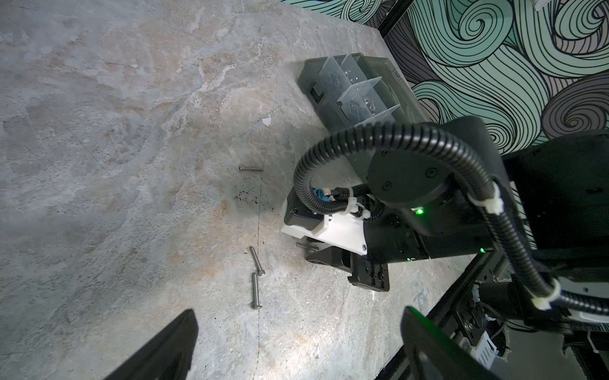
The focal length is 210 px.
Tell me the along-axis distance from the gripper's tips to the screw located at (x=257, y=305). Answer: Looks like 106 mm.
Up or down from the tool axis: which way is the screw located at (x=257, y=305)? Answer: Move down.
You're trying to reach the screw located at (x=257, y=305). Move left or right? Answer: Easy: left.
